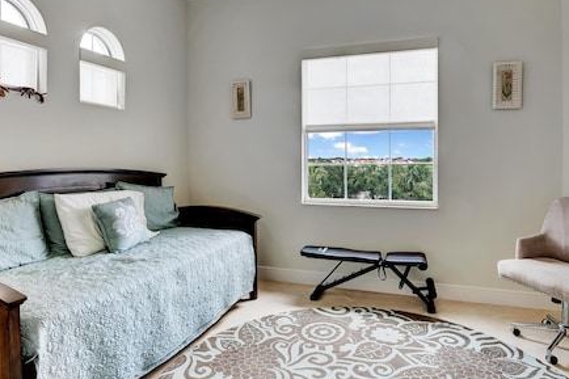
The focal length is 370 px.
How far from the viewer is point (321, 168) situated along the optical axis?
3479 millimetres

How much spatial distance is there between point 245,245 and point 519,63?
8.53 feet

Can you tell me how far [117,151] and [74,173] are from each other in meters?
0.47

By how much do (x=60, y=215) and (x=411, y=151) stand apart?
259cm

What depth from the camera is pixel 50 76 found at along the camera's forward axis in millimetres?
2740

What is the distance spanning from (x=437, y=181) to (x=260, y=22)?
2245 millimetres

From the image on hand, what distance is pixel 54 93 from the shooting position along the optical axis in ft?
9.09

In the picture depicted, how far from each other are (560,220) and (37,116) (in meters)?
3.65

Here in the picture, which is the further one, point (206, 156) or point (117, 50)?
point (206, 156)

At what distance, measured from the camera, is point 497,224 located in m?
2.80

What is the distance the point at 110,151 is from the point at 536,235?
3.33 m

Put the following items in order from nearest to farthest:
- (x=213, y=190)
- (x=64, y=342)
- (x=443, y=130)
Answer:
(x=64, y=342)
(x=443, y=130)
(x=213, y=190)

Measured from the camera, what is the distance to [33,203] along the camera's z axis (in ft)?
8.04

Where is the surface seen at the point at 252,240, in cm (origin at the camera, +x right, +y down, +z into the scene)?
(-24, 41, 316)

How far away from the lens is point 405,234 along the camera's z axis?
3111 millimetres

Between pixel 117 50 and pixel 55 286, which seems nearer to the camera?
pixel 55 286

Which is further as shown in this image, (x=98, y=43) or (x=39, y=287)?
(x=98, y=43)

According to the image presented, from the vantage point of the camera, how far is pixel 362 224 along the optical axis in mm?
3269

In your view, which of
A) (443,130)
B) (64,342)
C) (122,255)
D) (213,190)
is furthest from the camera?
(213,190)

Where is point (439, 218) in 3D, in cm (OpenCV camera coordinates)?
(132, 24, 298)

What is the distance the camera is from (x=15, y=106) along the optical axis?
2.54 meters

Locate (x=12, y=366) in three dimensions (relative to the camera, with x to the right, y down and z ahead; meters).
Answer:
(-0.95, 0.62, 1.51)

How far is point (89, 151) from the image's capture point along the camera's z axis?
9.98 ft
